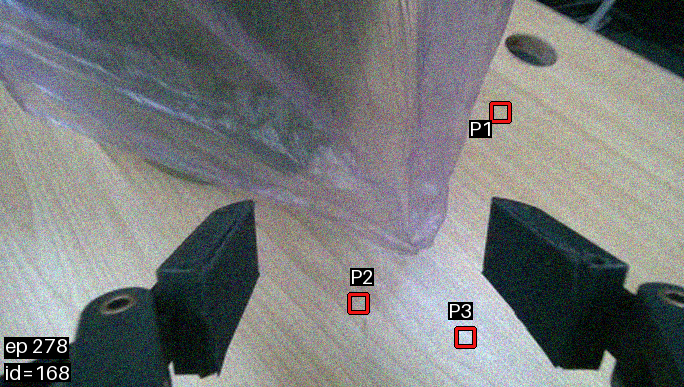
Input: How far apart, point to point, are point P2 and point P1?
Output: 19.1cm.
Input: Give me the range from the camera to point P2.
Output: 18.3cm.
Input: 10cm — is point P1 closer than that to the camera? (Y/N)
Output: N.
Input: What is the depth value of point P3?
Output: 17.9cm.
